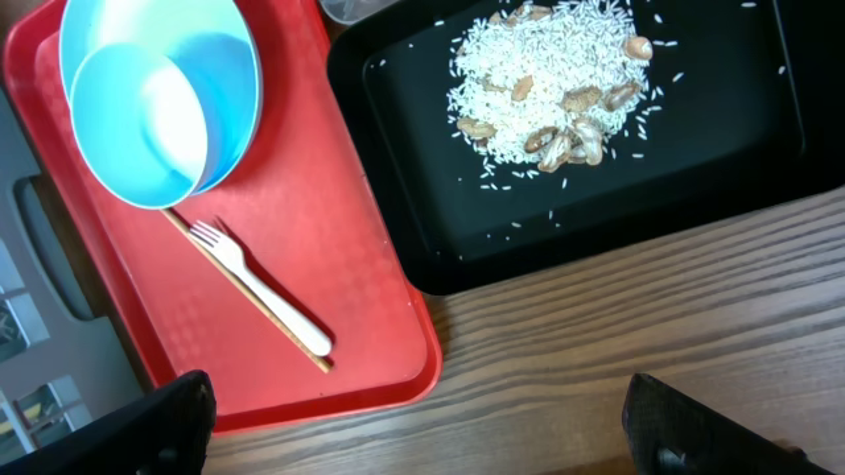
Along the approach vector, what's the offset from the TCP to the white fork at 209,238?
26.6 cm.
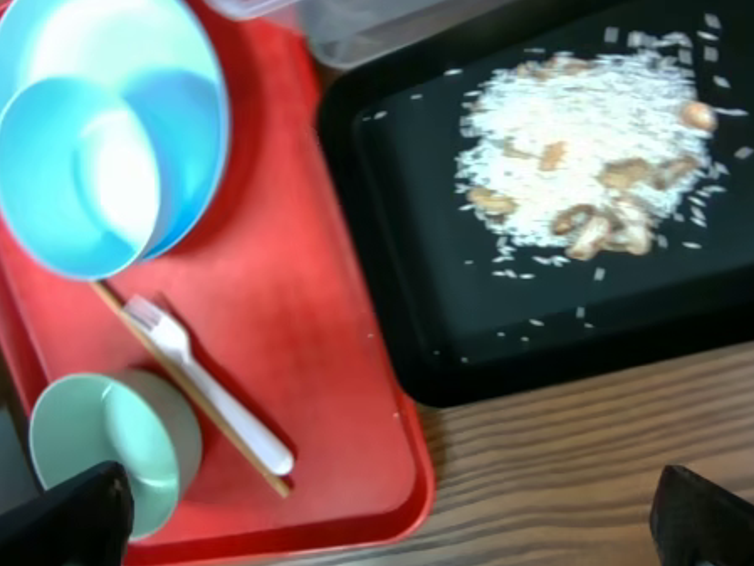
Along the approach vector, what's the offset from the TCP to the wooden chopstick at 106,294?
27.4 cm.
